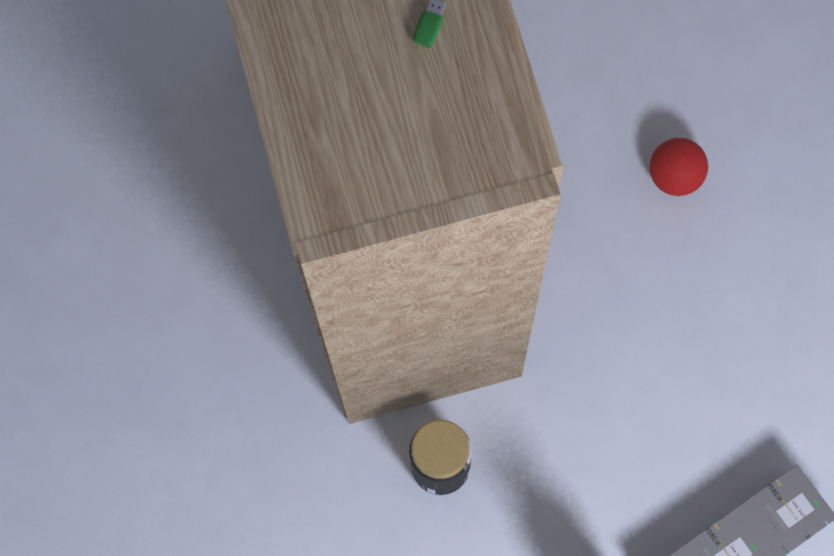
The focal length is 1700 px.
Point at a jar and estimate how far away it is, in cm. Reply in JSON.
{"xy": [440, 457], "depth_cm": 175.9}
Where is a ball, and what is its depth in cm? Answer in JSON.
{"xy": [678, 167], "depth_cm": 190.0}
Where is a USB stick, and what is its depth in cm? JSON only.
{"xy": [429, 23], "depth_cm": 129.8}
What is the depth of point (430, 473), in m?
1.756
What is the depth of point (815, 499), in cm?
179.6
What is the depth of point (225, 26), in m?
2.024
